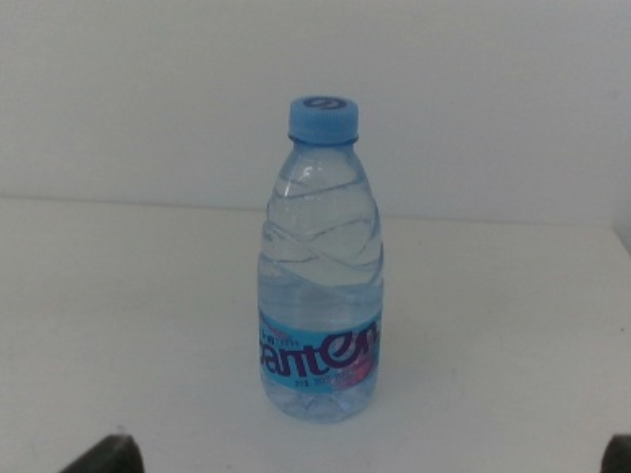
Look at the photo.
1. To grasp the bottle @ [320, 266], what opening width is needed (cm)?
6.0 cm
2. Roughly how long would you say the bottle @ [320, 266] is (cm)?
16.6 cm
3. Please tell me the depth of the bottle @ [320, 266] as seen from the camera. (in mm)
345 mm
